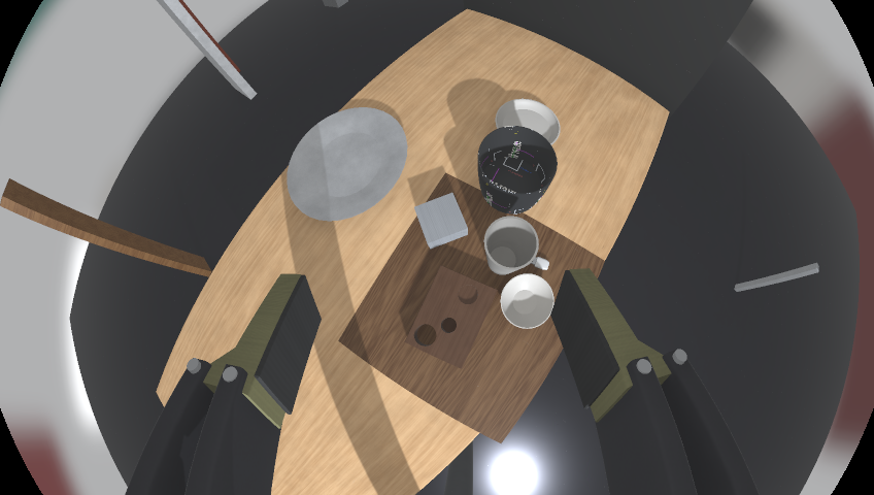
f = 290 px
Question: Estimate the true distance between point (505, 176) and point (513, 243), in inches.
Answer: 5.2 inches

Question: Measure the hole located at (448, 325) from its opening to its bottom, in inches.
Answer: 0.9 inches

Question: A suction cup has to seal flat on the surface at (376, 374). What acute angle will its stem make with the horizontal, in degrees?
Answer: 90°

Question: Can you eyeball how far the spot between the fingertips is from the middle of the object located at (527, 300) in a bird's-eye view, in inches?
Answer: 4.1 inches

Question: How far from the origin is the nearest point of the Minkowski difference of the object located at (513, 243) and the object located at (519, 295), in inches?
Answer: 0.3 inches

